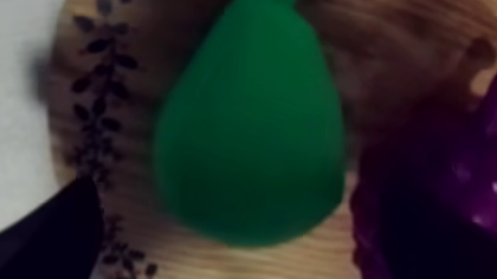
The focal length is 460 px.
After a horizontal flip of the image, would the grapes at (488,172) sit on the left side of the pear? Format: JSON
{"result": "yes"}
Suppose the grapes at (488,172) moved straight down the image without any sideways drift. Would it end up in the right half of the frame? Format: JSON
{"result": "yes"}
If this photo were turned upside down, which would then appear higher in it: the pear or the grapes at (488,172)? Format: JSON
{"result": "the grapes"}
